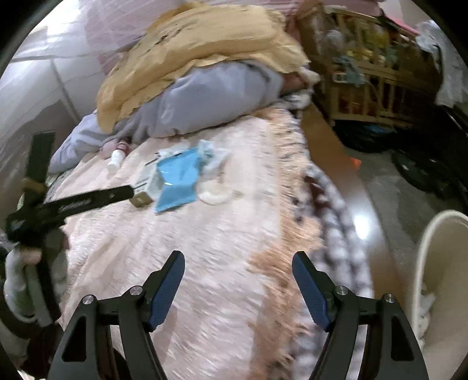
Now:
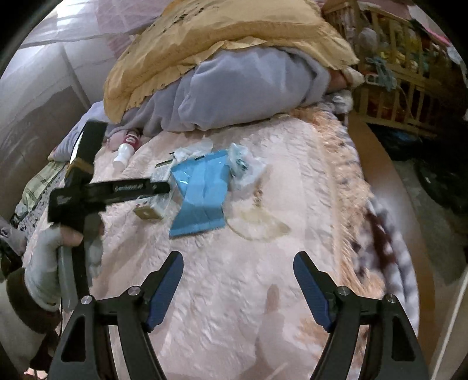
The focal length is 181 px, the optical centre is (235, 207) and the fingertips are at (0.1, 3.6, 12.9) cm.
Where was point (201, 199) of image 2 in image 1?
[178, 183]
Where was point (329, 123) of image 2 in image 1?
[280, 117]
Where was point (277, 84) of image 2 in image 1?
[237, 91]
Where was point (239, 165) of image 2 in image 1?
[206, 155]
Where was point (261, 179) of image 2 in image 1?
[223, 164]
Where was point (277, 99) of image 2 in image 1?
[238, 104]
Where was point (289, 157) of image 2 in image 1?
[245, 146]
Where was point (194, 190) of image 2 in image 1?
[174, 177]
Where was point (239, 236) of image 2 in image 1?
[205, 204]
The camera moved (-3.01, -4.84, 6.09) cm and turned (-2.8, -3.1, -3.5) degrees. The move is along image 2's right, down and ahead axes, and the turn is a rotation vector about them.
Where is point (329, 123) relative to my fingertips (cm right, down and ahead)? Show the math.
Match in image 1: (280, 117)
Lens distortion: too large to triangulate
Depth ~ 22.3 cm
Right of the camera ~ 14.1 cm
Down from the camera ~ -12.6 cm
Offset = (right, down, depth) - fingertips = (14.1, -12.6, 22.3) - (0.1, 3.6, 12.9) = (14.0, -16.2, 9.4) cm
Is that point where the fingertips would close? no
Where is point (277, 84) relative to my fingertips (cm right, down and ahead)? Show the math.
Match in image 1: (237, 91)
Lens distortion: too large to triangulate
Depth ~ 22.5 cm
Right of the camera ~ 6.4 cm
Down from the camera ~ -18.8 cm
Offset = (right, down, depth) - fingertips = (6.4, -18.8, 22.5) - (0.1, 3.6, 12.9) = (6.3, -22.4, 9.6) cm
Is that point where the fingertips would close? no
